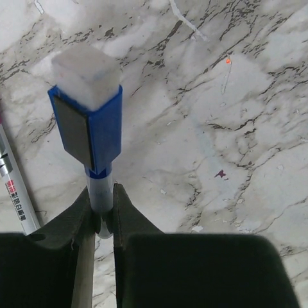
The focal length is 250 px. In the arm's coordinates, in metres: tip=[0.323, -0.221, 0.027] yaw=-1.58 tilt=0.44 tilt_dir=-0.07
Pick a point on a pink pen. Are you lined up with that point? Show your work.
Pink pen: at (6, 173)
Going straight down, the gripper lands at: (106, 189)
Error right in the image ≈ -0.058 m
Error up in the image ≈ 0.010 m
Image right, in the arm's axes = (cos(yaw), sin(yaw)) = (cos(-1.58), sin(-1.58)) = (-0.009, -1.000)
Image up, in the arm's axes = (-sin(yaw), cos(yaw)) = (1.000, -0.009)
Move = error right × image right + error up × image up = -0.058 × (-0.009, -1.000) + 0.010 × (1.000, -0.009) = (0.011, 0.058) m
New position = tip + move = (0.323, -0.221) + (0.011, 0.058) = (0.334, -0.163) m
Distance to move = √(0.011² + 0.058²) = 0.059 m
Lined up (within 0.02 m)? 0.059 ≥ 0.02, so no
